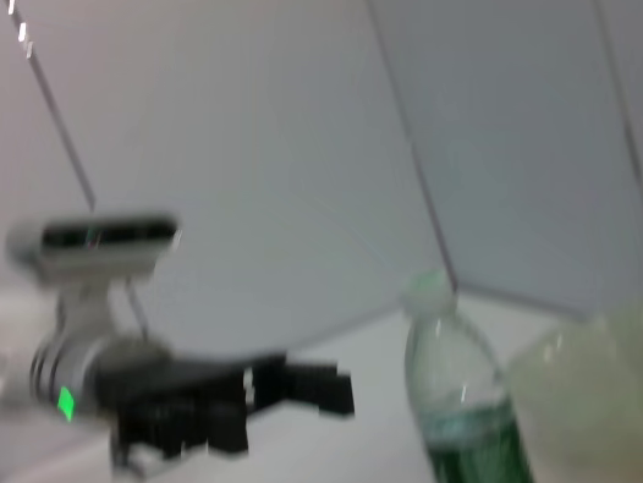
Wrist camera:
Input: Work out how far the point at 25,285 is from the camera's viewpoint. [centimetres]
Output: It's roughly 82.2 cm from the lens.
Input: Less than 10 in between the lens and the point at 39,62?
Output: nope
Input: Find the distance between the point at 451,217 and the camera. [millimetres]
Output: I'd say 935 mm.
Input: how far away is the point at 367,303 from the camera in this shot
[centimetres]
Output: 96.9 cm.
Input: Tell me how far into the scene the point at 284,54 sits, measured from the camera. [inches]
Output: 35.6 in from the camera.
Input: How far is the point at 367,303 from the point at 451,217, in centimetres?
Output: Looks like 15.8 cm.
